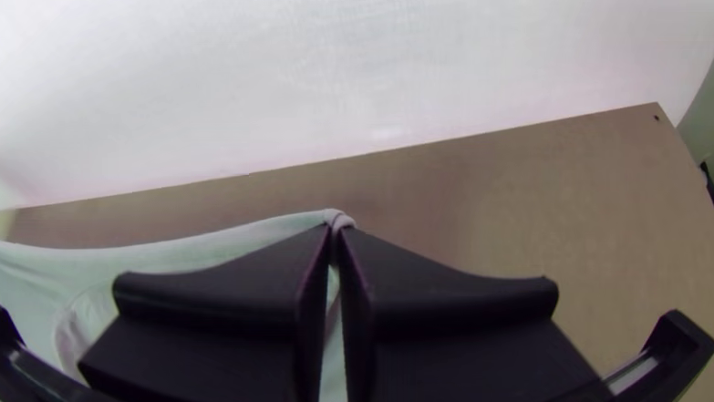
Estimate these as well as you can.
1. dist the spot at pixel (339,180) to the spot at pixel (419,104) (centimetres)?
8.1
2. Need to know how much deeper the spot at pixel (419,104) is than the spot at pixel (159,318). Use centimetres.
18.3
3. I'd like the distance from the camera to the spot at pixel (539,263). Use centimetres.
16.2
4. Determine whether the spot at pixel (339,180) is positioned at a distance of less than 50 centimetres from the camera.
Yep
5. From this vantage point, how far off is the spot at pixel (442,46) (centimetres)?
18.7
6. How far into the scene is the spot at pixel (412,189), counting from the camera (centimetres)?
20.3
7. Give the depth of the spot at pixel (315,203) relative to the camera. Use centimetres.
21.1
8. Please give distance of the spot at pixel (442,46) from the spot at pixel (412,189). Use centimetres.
9.8
